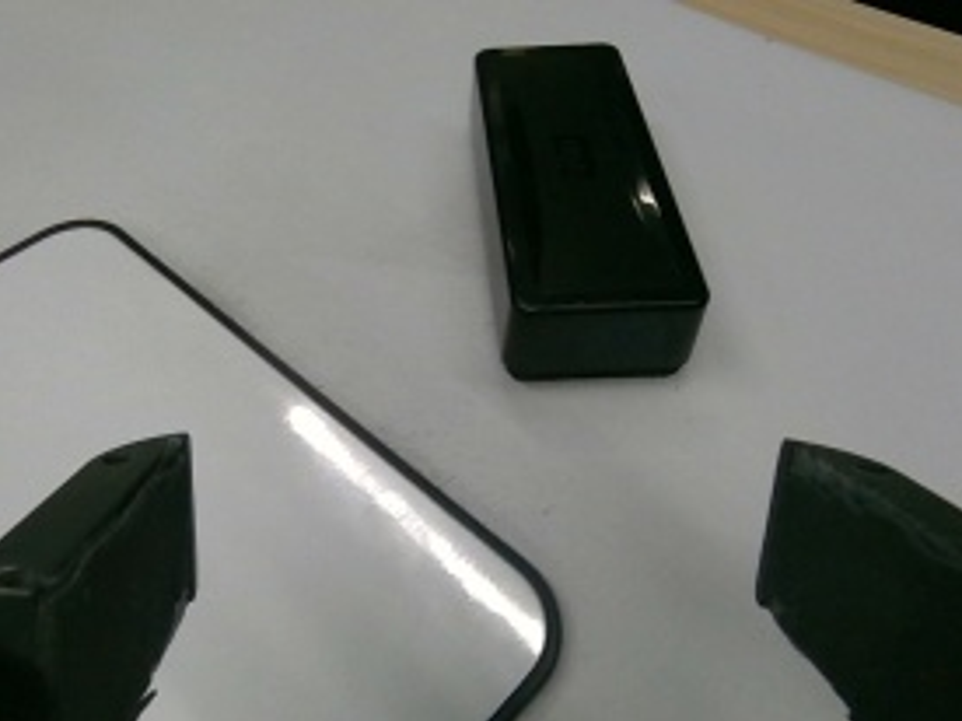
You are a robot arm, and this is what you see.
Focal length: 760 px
Prompt: teleop here, will the box at x=578, y=194 fit between the pads at 3 cm open?
Response: No

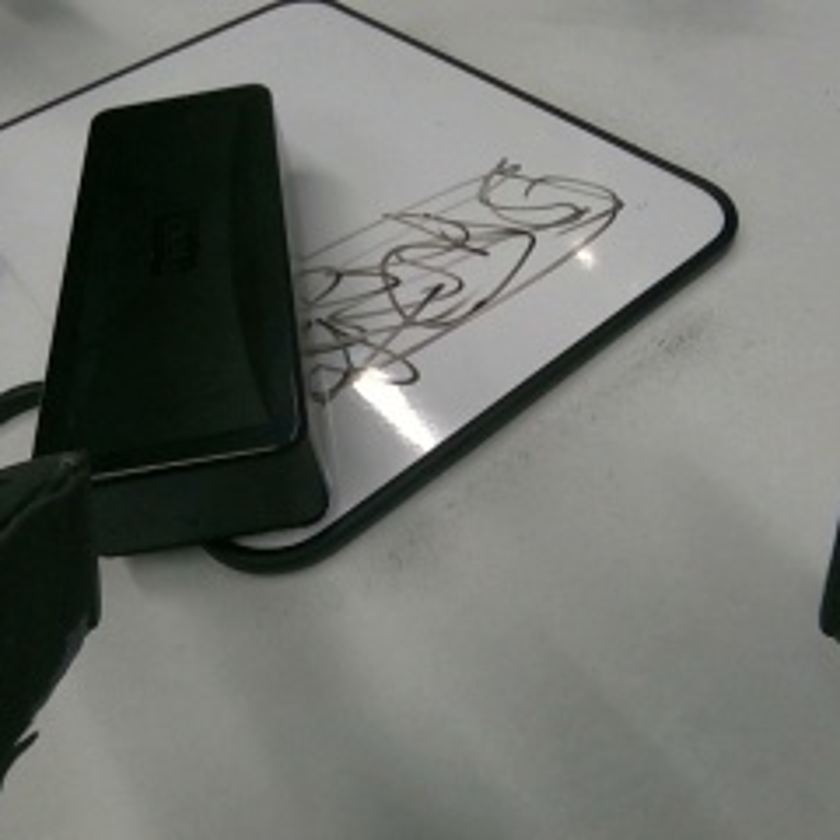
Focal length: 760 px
Prompt: teleop here, will the eraser at x=173, y=299 fit between the pads at 2 cm open?
Response: No

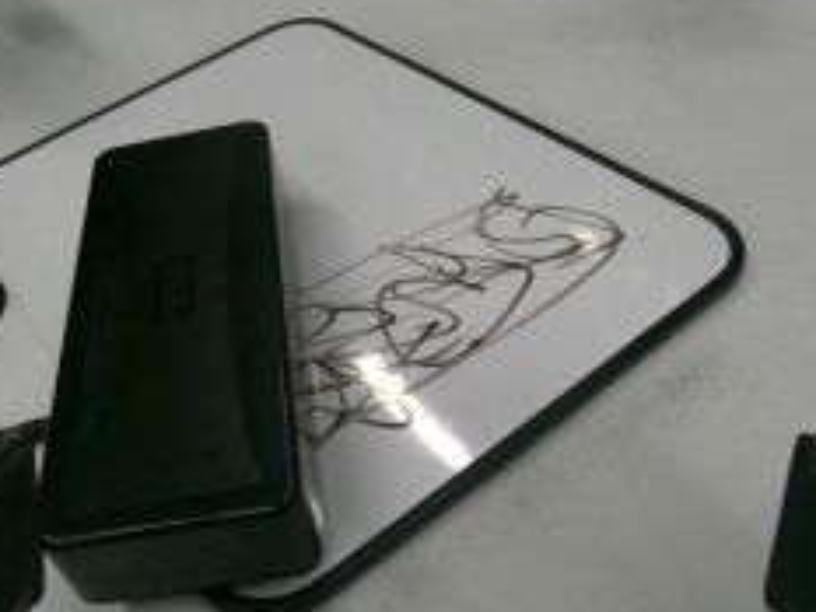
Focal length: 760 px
Prompt: teleop here, will the black eraser block at x=176, y=351 fit between the pads at 9 cm open?
Response: Yes

